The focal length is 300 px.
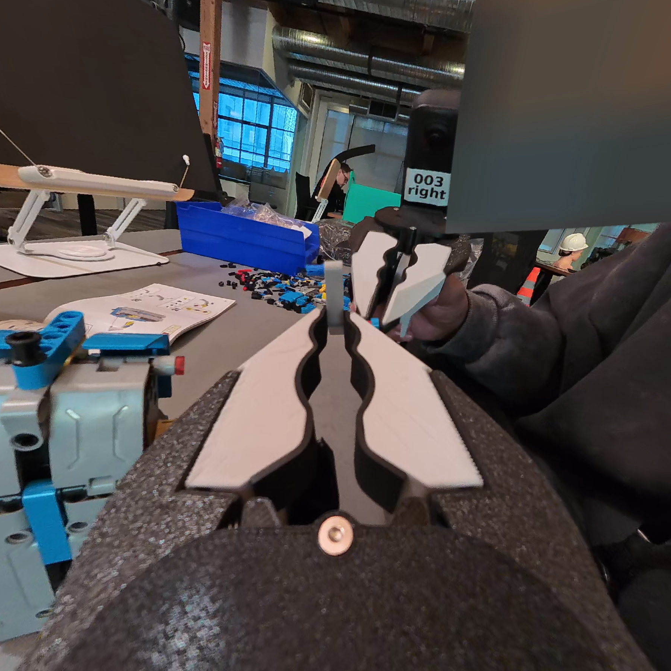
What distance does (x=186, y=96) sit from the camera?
0.58 meters

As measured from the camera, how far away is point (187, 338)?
1.166 ft

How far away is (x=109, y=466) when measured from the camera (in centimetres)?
10.1

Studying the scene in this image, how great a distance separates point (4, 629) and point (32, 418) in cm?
10.2

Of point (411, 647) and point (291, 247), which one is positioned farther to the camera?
point (291, 247)

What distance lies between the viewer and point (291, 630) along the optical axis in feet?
0.13

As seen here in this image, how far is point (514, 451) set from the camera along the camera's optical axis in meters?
0.07

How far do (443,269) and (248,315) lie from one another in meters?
0.32

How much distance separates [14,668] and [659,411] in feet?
1.16

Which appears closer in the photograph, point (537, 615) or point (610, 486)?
point (537, 615)

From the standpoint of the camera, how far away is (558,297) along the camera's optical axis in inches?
14.68

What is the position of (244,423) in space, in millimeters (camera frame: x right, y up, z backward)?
(-23, -22, -77)

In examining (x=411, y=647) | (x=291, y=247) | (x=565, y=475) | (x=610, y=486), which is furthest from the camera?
(x=291, y=247)

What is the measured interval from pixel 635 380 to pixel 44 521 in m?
0.34

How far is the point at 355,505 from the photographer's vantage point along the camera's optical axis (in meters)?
0.20

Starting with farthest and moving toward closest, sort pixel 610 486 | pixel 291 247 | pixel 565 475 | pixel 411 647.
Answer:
pixel 291 247, pixel 565 475, pixel 610 486, pixel 411 647

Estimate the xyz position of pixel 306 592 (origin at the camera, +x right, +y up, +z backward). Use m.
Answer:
(-0.004, -0.038, -0.044)

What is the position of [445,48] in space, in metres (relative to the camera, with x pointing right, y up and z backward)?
(1.519, 3.968, -4.203)

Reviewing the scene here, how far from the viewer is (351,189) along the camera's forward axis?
1.52 metres

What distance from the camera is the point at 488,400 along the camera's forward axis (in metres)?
0.34

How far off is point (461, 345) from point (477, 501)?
289mm

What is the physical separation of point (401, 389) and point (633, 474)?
0.22m

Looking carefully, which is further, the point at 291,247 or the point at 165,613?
the point at 291,247
